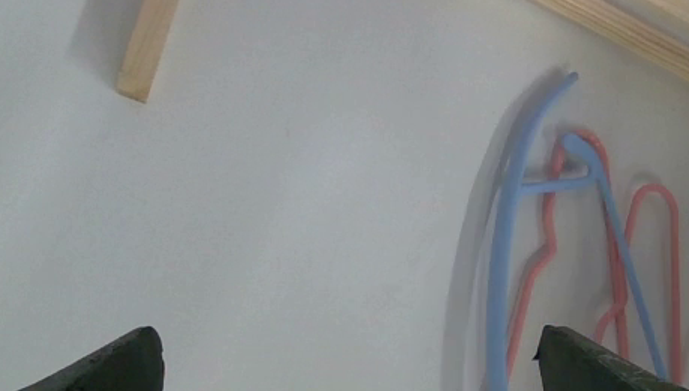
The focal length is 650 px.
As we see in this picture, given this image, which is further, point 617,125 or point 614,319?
point 617,125

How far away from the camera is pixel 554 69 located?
363 mm

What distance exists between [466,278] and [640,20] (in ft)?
0.570

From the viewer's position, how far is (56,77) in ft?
0.857

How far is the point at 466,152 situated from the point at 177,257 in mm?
152

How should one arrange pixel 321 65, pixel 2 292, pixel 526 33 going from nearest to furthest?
pixel 2 292, pixel 321 65, pixel 526 33

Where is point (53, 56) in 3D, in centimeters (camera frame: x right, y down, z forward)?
(-11.4, -5.4, 26.2)

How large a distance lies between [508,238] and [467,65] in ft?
0.300

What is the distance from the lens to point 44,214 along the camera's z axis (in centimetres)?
24.7

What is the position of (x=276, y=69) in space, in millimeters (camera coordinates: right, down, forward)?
(-30, -56, 298)

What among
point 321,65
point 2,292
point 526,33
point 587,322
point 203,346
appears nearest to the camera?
point 2,292

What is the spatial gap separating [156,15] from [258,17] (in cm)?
4.9

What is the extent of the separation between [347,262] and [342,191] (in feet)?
0.107

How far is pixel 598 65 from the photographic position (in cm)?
37.7

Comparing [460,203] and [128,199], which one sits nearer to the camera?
[128,199]

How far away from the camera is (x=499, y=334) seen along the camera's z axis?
0.312 metres

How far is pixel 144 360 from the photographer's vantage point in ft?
0.442

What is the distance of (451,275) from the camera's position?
309 mm

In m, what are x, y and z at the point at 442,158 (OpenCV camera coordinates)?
(0.049, -0.018, 0.322)

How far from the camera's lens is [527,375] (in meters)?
0.313

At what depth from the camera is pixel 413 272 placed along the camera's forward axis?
302 mm

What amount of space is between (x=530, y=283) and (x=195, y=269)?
16.9 cm

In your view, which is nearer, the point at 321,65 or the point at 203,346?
the point at 203,346
